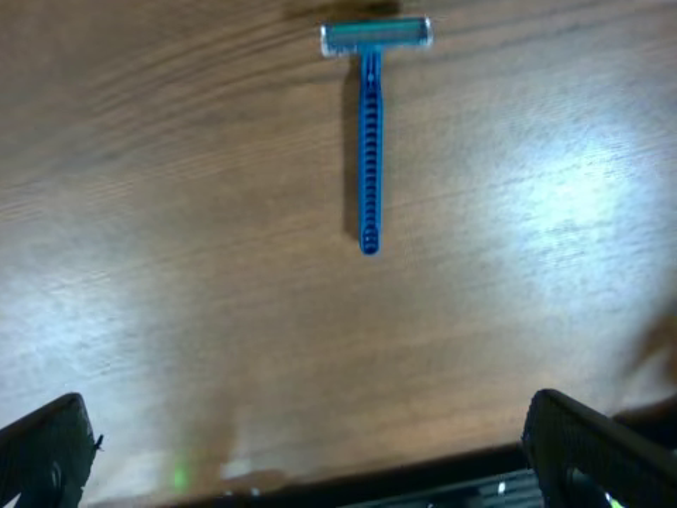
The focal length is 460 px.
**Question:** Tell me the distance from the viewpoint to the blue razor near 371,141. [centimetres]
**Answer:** 21.4 cm

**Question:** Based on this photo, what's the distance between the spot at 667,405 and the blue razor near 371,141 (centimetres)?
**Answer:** 33.8 cm

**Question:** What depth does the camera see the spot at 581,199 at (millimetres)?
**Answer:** 253 mm

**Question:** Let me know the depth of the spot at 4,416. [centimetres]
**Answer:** 30.0 cm

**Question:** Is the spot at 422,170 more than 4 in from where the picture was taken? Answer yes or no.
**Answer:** Yes

